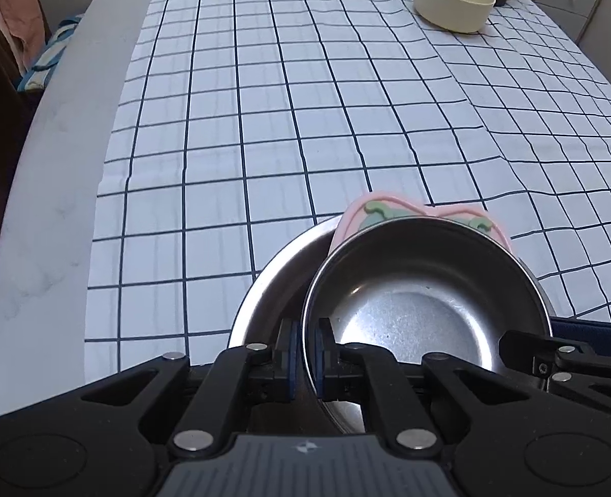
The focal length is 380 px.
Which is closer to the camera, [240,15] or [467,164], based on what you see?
[467,164]

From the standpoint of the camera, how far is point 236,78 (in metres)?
0.35

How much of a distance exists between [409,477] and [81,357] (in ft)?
0.79

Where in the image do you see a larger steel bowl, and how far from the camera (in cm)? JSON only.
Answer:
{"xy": [274, 284], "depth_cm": 19.3}

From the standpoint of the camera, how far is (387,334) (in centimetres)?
18.3

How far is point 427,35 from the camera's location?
40.8 centimetres

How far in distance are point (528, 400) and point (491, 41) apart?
1.698 ft

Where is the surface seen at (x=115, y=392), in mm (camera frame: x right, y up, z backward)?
(-45, -34, -77)

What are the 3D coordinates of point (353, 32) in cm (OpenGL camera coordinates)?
(5.7, 25.5, -39.7)

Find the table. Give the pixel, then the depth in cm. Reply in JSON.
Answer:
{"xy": [581, 122], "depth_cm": 36.1}

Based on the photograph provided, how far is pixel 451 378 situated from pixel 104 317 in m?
0.23

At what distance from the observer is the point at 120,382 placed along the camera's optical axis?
8.0 centimetres

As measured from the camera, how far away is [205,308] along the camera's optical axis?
0.24 meters

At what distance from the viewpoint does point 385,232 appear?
18.0 cm

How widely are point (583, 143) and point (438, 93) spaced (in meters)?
0.19

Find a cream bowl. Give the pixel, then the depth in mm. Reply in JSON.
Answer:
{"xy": [454, 0], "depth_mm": 370}

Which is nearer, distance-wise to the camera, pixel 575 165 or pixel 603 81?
pixel 575 165

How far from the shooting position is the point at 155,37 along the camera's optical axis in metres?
0.38

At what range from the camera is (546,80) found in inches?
15.49

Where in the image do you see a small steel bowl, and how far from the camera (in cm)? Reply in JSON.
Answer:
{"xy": [421, 295], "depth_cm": 19.2}

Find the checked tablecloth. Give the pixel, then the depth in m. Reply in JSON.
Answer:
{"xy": [310, 100], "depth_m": 0.334}

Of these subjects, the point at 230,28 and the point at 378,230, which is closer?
the point at 378,230
